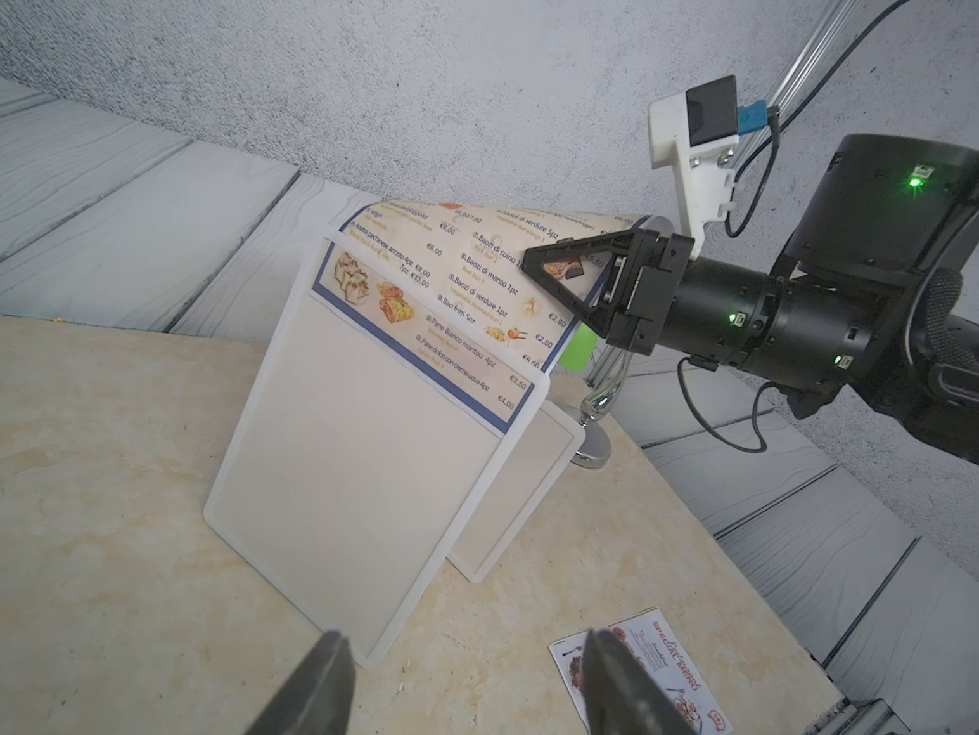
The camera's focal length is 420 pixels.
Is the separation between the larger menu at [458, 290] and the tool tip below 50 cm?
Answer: yes
